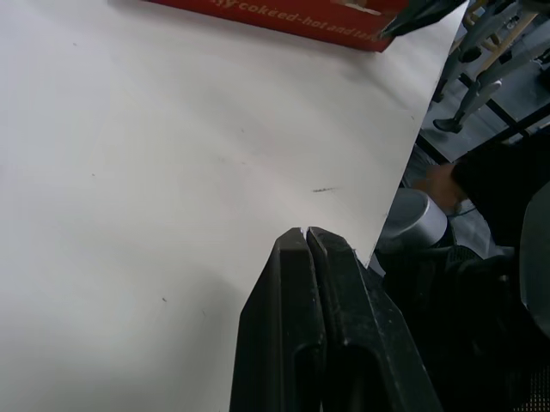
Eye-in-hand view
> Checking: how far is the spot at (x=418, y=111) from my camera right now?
29.7 cm
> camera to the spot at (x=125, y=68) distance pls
16.9 cm
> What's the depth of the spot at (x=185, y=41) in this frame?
19.8 cm
